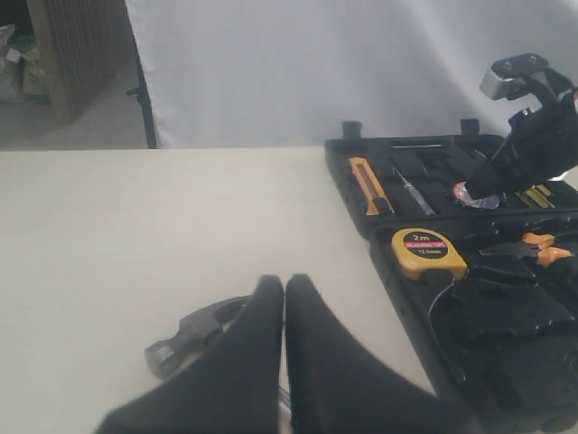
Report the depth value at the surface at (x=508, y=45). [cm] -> about 66cm
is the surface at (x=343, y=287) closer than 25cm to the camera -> no
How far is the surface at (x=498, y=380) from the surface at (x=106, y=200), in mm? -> about 434mm
